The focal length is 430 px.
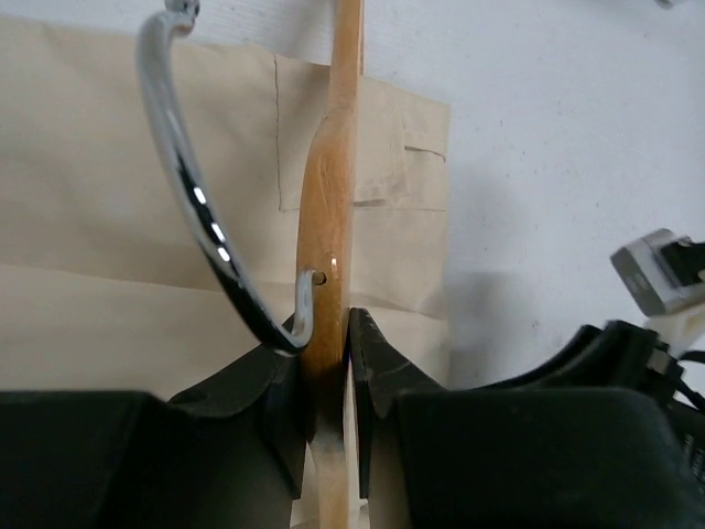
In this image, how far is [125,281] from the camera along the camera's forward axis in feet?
0.653

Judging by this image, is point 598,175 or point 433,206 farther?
point 598,175

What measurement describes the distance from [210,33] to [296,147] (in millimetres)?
73

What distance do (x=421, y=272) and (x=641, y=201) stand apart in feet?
0.957

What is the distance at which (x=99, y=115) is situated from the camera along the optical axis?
7.81 inches

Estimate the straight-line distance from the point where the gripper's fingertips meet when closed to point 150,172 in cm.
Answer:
12.3

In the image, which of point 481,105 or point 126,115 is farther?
point 481,105

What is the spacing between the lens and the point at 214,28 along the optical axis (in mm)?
226

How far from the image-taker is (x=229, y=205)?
0.222 m

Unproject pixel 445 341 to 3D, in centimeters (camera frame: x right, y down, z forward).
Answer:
(6.3, 5.1, 28.5)

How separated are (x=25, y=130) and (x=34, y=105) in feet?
0.040

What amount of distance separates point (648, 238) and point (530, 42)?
21.4cm

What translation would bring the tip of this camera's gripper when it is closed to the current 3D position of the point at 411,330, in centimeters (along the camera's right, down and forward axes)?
(4.4, 2.5, 12.2)

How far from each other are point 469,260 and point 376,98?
0.127 m

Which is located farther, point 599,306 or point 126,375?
point 599,306

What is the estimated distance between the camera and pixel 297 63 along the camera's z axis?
0.239 metres

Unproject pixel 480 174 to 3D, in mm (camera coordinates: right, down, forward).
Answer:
(96, -67, 314)

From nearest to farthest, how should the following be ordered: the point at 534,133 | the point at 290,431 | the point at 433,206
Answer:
the point at 290,431
the point at 433,206
the point at 534,133

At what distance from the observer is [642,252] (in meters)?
0.218

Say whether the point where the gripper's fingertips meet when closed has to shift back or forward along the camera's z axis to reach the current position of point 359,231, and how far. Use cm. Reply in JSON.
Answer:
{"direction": "forward", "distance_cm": 10.9}

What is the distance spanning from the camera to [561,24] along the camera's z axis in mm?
370

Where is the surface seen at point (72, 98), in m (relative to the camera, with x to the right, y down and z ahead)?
(-0.127, -0.076, 0.193)

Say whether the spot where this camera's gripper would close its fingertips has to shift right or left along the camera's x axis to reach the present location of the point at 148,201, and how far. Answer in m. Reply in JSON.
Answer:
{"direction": "left", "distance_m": 0.092}

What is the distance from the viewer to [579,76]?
38.1 centimetres

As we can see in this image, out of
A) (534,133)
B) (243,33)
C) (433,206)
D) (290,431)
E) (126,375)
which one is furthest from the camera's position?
(534,133)

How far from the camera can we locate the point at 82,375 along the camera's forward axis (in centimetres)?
18.8

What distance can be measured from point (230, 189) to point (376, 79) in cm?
12.2
